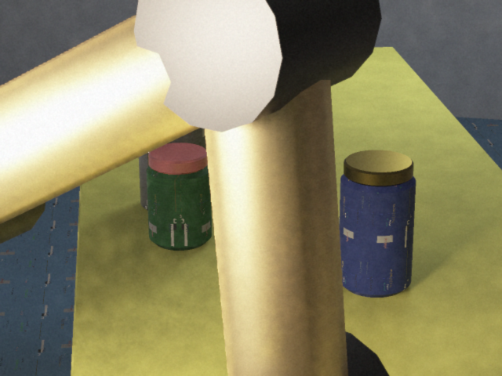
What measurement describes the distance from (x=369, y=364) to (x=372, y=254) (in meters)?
0.38

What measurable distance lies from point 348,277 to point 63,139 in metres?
0.54

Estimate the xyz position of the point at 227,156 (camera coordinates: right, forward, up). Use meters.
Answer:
(-0.014, 0.720, 0.019)

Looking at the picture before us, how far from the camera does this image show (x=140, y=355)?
3.623 ft

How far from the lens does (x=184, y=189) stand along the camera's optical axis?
128.9cm

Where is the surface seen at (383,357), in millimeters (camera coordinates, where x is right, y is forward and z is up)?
(120, 1098, -154)

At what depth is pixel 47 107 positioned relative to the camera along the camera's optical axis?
28.71 inches

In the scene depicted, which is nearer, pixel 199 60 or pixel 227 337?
pixel 199 60

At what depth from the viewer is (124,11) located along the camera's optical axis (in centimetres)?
402.2

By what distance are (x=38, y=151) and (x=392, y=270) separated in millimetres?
544

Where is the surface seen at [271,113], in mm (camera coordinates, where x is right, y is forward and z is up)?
(12, 702, 43)

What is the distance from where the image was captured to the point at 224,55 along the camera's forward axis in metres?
0.68

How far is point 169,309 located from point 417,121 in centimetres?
67.0

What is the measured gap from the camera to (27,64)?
417.3cm

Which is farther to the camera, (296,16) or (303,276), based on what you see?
(303,276)

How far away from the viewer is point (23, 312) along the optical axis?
2.62 m

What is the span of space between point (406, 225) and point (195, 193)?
0.789 ft

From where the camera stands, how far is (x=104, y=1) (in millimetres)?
4025

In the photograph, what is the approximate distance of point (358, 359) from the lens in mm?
811

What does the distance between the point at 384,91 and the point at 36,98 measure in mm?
1201
